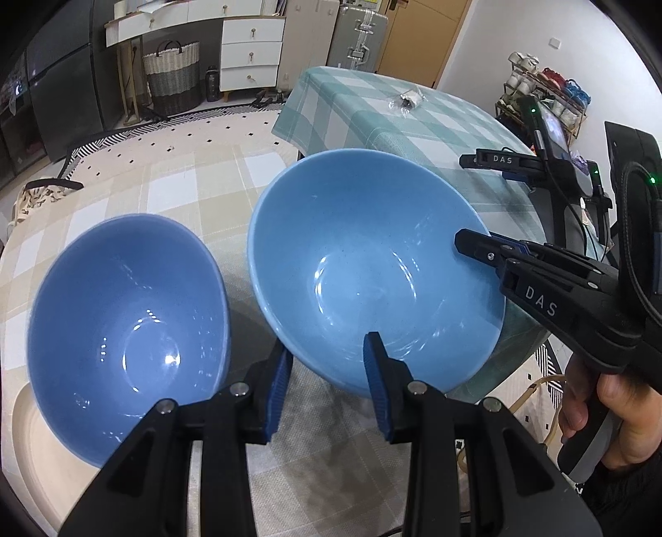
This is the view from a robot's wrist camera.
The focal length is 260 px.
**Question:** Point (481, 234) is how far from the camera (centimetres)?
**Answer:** 14.9

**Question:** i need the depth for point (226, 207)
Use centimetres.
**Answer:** 27.7

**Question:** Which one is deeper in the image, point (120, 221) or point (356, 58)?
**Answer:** point (356, 58)

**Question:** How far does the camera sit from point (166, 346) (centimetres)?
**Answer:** 16.3

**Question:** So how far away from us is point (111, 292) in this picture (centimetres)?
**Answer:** 14.9

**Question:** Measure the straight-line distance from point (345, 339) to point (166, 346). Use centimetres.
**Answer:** 13.8

